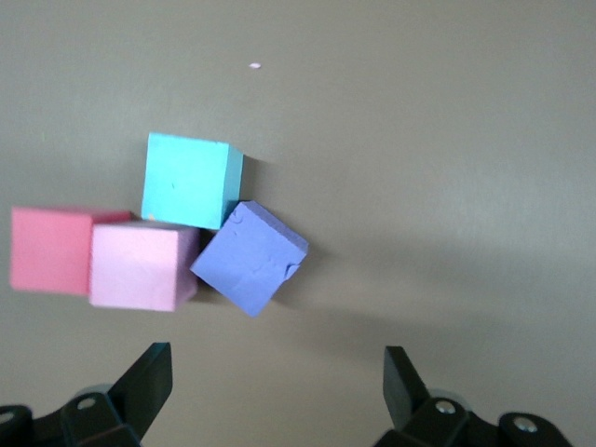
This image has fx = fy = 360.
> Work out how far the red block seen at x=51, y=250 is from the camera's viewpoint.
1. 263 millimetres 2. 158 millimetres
1
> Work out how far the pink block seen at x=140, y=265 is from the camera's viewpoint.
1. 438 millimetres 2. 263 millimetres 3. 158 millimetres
2
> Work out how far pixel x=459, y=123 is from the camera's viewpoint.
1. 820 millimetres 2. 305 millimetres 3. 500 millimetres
2
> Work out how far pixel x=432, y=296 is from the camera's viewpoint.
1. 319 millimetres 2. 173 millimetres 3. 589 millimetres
1
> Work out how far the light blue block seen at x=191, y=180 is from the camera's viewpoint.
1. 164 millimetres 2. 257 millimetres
2
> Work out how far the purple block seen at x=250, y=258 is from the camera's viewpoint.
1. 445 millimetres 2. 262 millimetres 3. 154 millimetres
2
